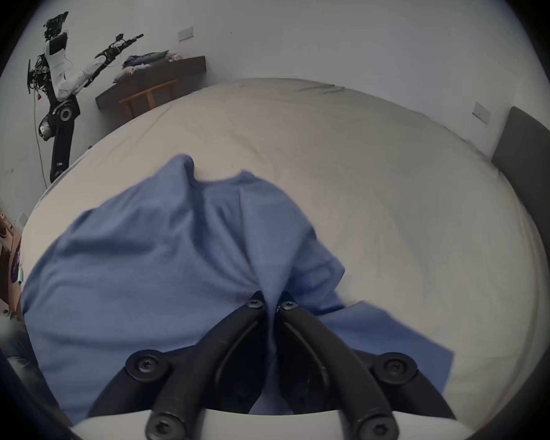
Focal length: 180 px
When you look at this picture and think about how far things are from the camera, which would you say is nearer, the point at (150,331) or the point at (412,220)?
The point at (150,331) is closest.
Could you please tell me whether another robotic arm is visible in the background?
Yes, there is another robotic arm at the upper left.
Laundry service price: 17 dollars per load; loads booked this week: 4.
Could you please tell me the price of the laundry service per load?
The laundry service costs 17 dollars per load.
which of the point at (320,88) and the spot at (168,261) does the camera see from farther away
The point at (320,88), by depth.
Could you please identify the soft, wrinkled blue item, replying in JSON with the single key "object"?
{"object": "piece of fabric or a garment"}
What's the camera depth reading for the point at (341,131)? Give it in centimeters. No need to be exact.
Roughly 34 centimetres.
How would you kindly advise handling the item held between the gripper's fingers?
Please keep a gentle but firm pinch on the fabric and lift it slowly so that it doesn't snag or slip.
